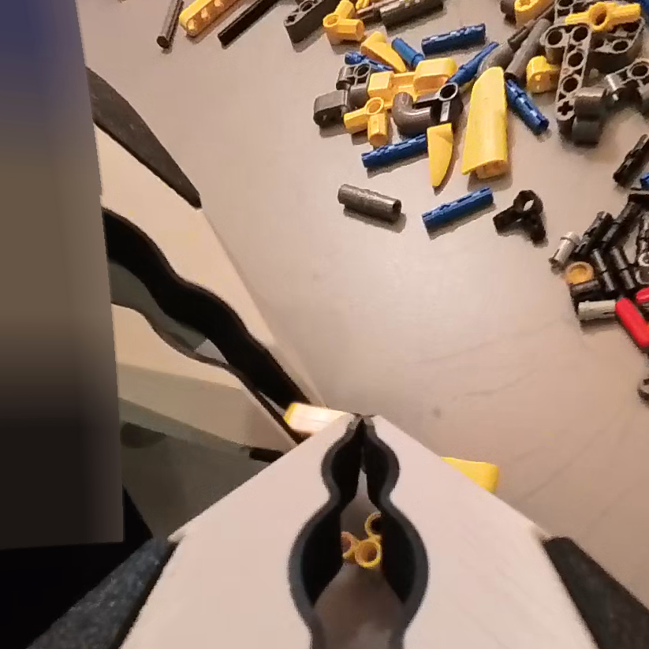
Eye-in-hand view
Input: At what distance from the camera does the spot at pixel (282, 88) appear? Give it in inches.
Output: 11.8
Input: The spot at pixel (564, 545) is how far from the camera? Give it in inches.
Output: 3.5
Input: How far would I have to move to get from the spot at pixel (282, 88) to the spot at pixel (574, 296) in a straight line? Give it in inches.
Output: 6.6
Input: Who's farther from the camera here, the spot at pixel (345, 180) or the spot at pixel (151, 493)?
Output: spot at pixel (345, 180)
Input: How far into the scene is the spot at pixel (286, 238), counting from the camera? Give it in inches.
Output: 10.0
